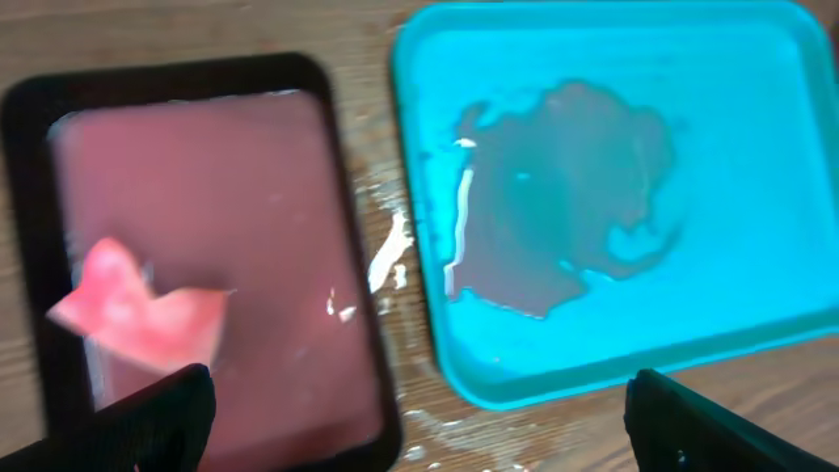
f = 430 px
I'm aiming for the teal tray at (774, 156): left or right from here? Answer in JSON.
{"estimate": "right"}
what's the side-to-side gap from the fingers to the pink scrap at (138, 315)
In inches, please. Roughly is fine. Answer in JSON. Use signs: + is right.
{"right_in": -6}
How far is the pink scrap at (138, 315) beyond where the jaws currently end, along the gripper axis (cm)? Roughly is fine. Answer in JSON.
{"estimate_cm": 12}
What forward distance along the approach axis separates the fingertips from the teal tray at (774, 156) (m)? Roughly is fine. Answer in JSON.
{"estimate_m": 0.31}
